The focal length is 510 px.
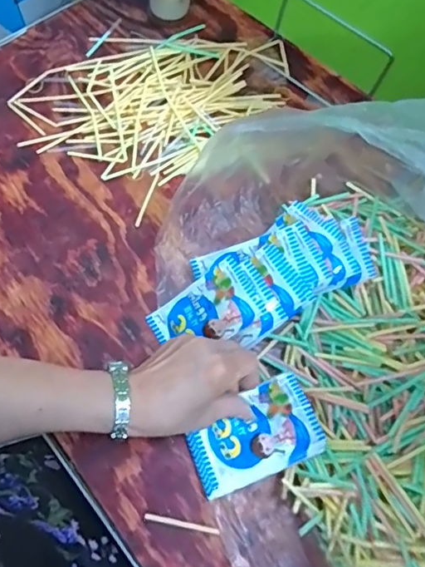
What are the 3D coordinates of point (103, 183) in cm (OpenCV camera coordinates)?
(-12.1, -11.1, 54.9)

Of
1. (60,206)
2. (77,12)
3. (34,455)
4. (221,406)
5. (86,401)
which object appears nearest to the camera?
(86,401)

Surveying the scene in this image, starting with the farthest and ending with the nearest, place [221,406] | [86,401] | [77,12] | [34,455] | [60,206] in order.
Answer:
[77,12] → [60,206] → [34,455] → [221,406] → [86,401]

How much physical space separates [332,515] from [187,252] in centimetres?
26.2

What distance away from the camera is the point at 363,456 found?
17.82 inches

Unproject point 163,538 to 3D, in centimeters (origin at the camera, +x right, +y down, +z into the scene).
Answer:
(-4.2, 20.8, 45.0)

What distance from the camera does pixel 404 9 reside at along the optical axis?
88.1 cm

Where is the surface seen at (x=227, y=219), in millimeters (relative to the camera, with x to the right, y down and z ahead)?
(15, -68, 533)

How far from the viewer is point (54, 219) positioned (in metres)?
0.54

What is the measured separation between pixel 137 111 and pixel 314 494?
42.3cm

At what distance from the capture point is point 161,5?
23.50 inches

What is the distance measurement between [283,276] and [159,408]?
0.17 m

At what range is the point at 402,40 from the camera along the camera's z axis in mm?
924

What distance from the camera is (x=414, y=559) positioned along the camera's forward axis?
0.43m

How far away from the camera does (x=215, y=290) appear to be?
0.49 metres

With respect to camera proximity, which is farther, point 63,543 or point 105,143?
point 105,143

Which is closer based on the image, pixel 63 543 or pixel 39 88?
pixel 63 543

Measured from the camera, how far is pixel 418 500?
1.447 feet

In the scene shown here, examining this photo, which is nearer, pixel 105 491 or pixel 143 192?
pixel 105 491

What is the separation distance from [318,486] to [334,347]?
0.382ft

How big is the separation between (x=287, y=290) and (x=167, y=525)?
0.732ft

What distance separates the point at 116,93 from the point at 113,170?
0.338ft

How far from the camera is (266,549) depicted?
0.46 meters
